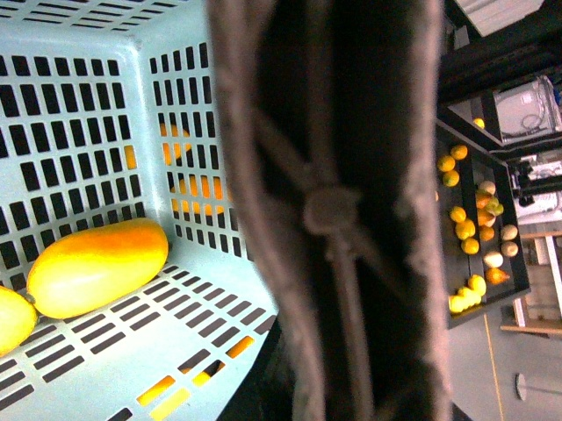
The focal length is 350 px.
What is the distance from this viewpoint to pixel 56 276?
0.235m

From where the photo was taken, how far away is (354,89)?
0.218 ft

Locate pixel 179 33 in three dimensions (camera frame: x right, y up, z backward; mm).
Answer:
(-74, 133, -255)

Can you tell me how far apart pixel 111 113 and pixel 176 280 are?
150 millimetres

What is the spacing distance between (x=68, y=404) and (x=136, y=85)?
9.38 inches

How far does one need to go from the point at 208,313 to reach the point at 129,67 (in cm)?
21.1

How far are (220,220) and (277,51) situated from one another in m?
0.233

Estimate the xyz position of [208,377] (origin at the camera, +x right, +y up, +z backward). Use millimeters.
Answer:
(-46, -103, -221)

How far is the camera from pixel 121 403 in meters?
0.205

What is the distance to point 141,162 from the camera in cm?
31.0

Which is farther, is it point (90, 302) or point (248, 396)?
point (90, 302)

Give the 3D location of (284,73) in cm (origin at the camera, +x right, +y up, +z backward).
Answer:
(0.1, 2.7, -6.7)

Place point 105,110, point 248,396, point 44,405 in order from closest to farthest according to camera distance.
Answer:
point 248,396, point 44,405, point 105,110

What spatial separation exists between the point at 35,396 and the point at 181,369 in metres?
0.085

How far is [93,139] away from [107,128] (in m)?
0.015

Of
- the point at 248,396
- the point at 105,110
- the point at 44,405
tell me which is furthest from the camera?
the point at 105,110

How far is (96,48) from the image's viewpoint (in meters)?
0.270

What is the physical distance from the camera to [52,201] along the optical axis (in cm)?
26.6

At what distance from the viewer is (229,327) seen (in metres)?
0.255

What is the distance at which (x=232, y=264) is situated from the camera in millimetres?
295

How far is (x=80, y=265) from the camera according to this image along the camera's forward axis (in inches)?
9.55

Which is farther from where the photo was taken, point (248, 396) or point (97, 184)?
point (97, 184)

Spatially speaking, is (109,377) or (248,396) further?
(109,377)
